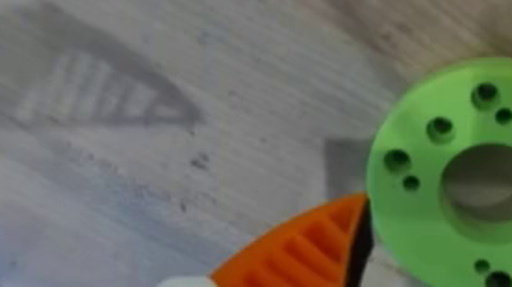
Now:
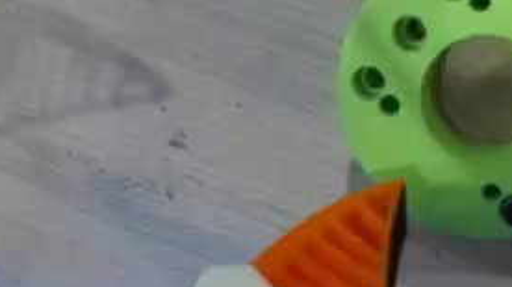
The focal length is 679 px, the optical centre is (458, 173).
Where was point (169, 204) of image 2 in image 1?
[181, 215]
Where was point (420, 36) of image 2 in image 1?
[447, 133]
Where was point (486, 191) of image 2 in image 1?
[478, 264]
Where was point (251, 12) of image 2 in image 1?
[290, 65]
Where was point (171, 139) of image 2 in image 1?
[194, 160]
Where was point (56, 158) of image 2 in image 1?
[76, 159]
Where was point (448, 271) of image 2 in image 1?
out of view
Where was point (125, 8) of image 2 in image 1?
[171, 41]
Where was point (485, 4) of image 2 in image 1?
[507, 120]
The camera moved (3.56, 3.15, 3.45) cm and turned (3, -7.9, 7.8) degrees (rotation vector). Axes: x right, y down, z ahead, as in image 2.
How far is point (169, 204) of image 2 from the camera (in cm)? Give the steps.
Match in image 1: (181, 215)
Lens distortion: small
Without the rotation = (181, 215) rotated by (-3, 7.9, -7.8) degrees = (294, 278)
Parallax in x = 294 - 169 = 125 px
Pixels from centre = 294 - 458 = -164 px
Depth = (focal length * move right - pixels from centre * move ahead) / parallax = (679 * 3.56 - (-164) * 3.45) / 125 = (2417.24 - (-565.8)) / 125 = 2983.04 / 125 = 23.9 cm
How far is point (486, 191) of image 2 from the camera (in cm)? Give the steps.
Match in image 1: (478, 264)
Lens distortion: small
Without the rotation = (478, 264) rotated by (-3, 7.9, -7.8) degrees = (588, 292)
Parallax in x = 588 - 486 = 102 px
Pixels from centre = 588 - 458 = 130 px
Depth = (focal length * move right - pixels from centre * move ahead) / parallax = (679 * 3.56 - 130 * 3.45) / 102 = (2417.24 - 448.5) / 102 = 1968.74 / 102 = 19.3 cm
